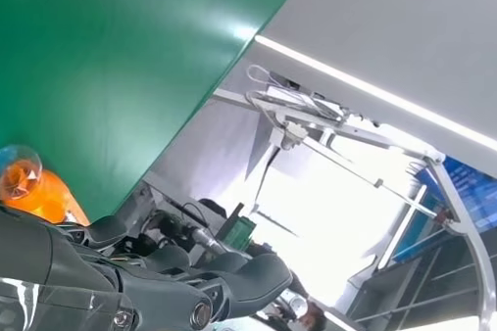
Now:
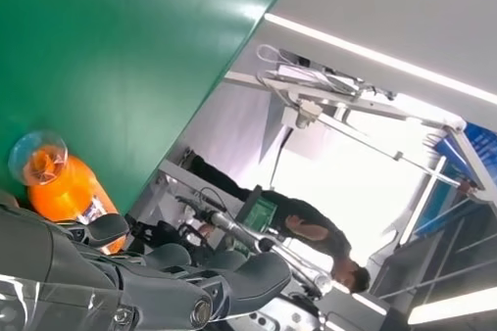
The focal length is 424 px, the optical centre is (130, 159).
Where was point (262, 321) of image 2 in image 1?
out of view
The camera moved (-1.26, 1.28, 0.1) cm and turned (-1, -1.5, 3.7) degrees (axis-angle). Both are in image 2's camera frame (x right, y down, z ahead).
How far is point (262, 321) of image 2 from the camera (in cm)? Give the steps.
In image 1: out of view, so can't triangulate
Depth by eye ≈ 133.3 cm
